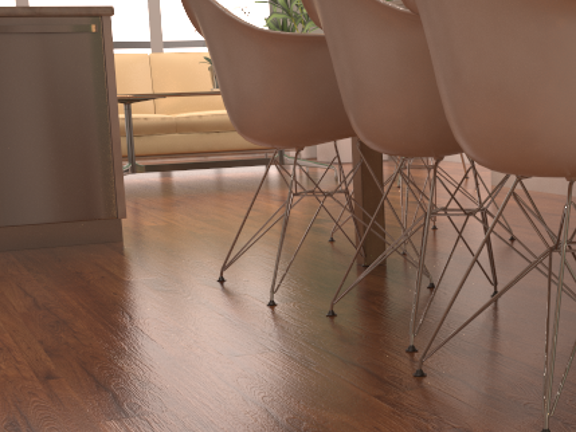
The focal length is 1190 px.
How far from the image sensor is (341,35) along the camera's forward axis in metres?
2.68

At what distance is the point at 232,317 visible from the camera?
10.1 feet

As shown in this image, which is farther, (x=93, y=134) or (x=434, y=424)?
(x=93, y=134)

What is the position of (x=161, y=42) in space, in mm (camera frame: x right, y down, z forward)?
(-1007, -1396, 9907)

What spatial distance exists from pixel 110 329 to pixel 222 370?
0.59 metres

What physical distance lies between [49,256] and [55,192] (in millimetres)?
339

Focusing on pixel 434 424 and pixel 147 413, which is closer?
pixel 434 424

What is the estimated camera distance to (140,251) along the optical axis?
443cm

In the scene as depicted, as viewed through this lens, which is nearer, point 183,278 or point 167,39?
point 183,278

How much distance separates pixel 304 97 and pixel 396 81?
2.12 ft

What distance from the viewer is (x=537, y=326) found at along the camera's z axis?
109 inches

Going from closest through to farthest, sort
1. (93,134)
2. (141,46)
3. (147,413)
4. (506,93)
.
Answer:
(506,93) → (147,413) → (93,134) → (141,46)

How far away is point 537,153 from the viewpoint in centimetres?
197

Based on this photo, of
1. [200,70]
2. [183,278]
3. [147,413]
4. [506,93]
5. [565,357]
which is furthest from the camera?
[200,70]

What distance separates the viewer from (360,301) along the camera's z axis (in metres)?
3.21

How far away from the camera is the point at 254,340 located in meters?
2.78

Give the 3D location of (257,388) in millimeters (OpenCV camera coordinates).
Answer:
(-61, 339, 2325)

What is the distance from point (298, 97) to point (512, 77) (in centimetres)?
132

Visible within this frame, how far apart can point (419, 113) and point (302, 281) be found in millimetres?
1105

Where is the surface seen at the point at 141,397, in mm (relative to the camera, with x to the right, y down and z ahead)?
(-282, 352, 2302)

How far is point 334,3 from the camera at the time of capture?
2.66 metres

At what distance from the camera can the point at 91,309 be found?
3287mm

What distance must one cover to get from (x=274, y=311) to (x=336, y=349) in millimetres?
506
